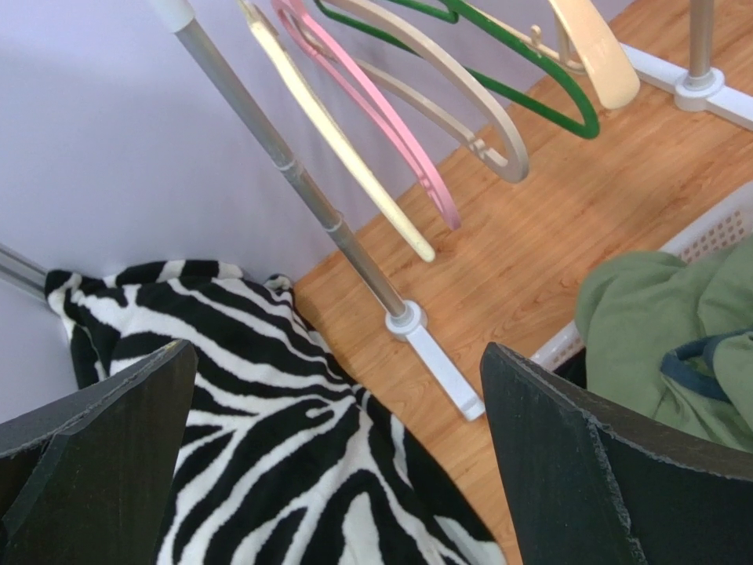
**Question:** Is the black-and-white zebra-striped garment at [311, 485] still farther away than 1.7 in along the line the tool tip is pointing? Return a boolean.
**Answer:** true

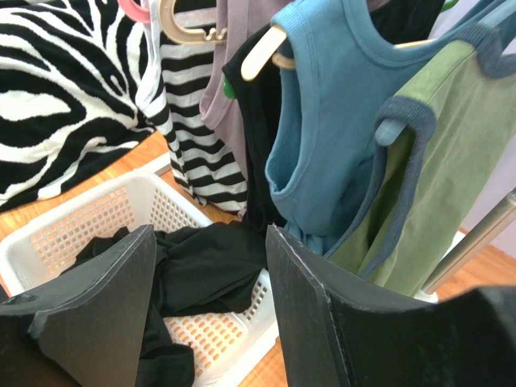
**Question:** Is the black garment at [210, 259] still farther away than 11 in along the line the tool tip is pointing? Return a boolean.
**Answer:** false

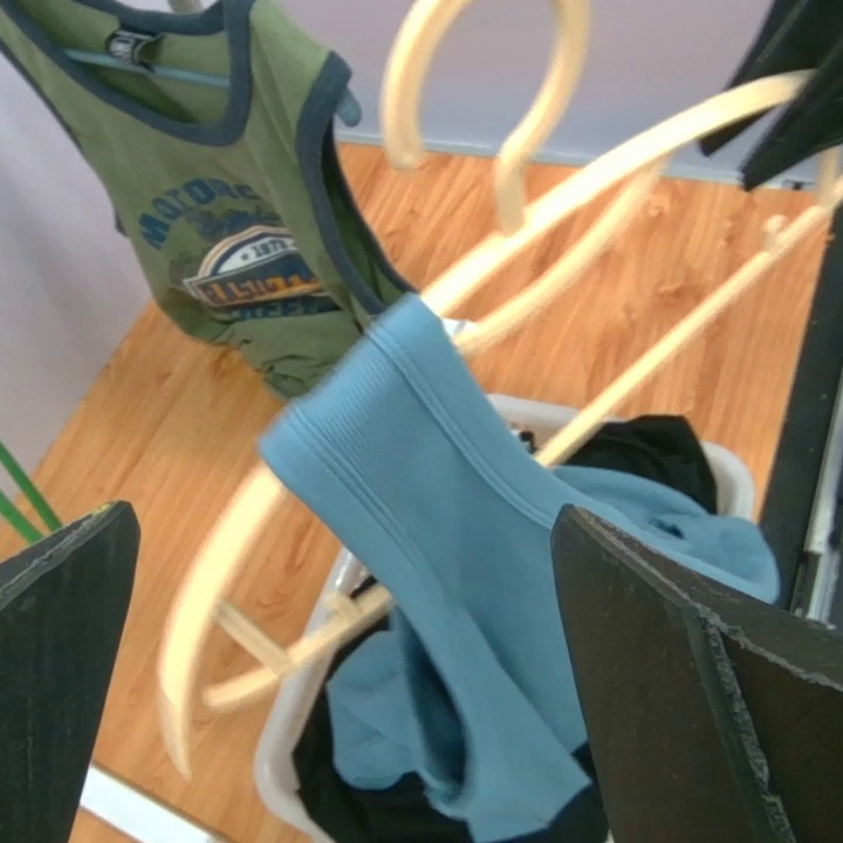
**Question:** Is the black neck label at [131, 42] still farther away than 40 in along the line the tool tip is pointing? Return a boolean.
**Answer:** false

